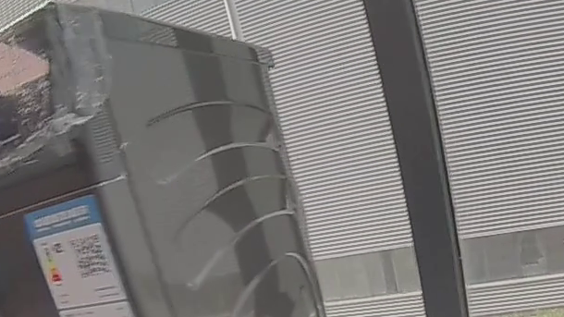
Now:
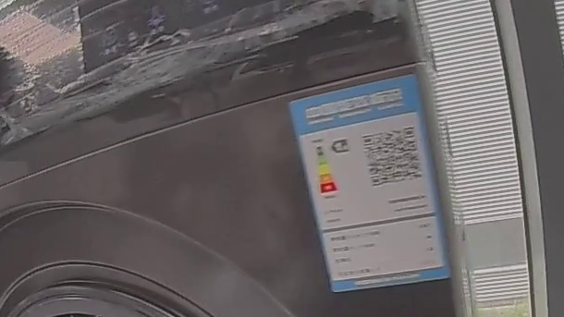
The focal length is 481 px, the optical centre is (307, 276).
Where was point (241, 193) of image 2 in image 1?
[10, 279]
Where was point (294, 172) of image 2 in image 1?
[35, 266]
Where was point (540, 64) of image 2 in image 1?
[405, 109]
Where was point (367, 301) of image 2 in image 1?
out of view
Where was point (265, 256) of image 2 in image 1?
out of view
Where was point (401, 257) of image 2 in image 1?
out of view
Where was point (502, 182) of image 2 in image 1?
[391, 219]
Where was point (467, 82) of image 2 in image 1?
[352, 125]
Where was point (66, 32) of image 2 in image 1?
out of view
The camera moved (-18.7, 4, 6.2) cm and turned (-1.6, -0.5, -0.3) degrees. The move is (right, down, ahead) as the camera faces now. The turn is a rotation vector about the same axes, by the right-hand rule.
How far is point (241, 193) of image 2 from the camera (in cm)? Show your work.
Same point in image 1: (10, 279)
Lens distortion: too large to triangulate
Depth by eye ≈ 27.5 cm
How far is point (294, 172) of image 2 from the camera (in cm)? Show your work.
Same point in image 1: (35, 266)
Lens distortion: too large to triangulate
Depth by eye ≈ 26.2 cm
